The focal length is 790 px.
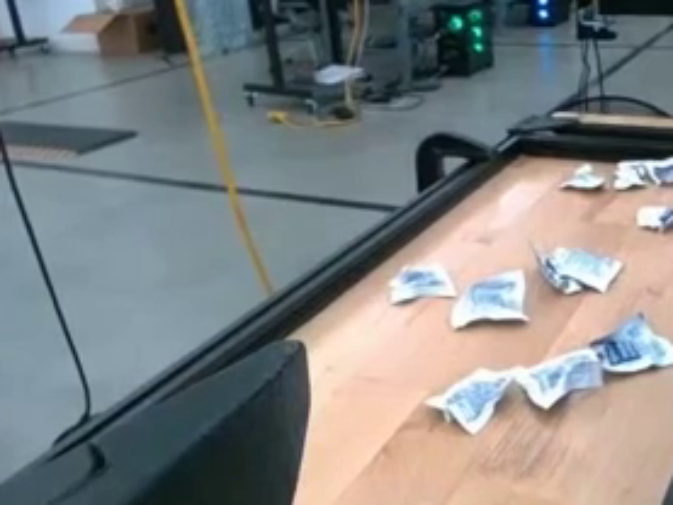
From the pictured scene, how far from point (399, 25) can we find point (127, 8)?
204.0 cm

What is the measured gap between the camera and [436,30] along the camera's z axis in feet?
14.81

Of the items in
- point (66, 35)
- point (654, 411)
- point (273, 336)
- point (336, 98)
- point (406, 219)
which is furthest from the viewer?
point (66, 35)

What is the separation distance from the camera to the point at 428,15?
4475 mm

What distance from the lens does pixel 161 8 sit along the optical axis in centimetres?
537.9

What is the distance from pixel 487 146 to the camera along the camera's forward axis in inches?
29.97

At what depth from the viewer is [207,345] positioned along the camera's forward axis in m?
0.47

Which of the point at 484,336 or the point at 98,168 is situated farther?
the point at 98,168

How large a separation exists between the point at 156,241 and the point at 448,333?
233.9 centimetres

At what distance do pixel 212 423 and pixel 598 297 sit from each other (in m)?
0.45

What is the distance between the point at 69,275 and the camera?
101.03 inches

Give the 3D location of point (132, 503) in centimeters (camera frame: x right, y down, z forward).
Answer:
(-1.6, 2.1, 7.0)

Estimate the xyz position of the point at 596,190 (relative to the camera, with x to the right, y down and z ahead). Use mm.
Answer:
(230, -55, 669)

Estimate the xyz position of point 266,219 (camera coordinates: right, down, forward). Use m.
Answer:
(-0.228, -0.115, 2.807)

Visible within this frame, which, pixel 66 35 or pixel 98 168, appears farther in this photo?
pixel 66 35

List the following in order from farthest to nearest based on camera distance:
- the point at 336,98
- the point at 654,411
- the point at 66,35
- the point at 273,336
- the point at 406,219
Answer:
the point at 66,35 > the point at 336,98 > the point at 406,219 > the point at 273,336 > the point at 654,411

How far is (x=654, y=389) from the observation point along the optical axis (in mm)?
394

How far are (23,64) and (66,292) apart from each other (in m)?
3.66

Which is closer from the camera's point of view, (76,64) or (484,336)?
(484,336)

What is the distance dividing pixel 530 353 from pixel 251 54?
4746 millimetres

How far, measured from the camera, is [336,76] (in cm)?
412.0

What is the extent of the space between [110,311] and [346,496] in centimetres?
202.7

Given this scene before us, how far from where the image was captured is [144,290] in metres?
2.40
